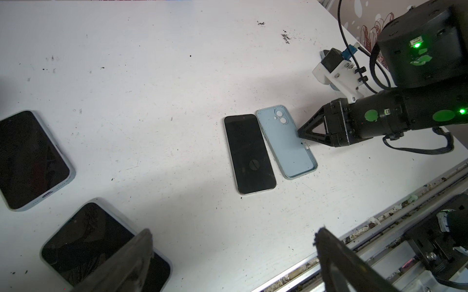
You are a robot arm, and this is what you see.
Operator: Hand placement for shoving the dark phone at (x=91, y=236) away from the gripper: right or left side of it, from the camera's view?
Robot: Right
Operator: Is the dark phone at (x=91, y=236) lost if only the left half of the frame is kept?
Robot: No
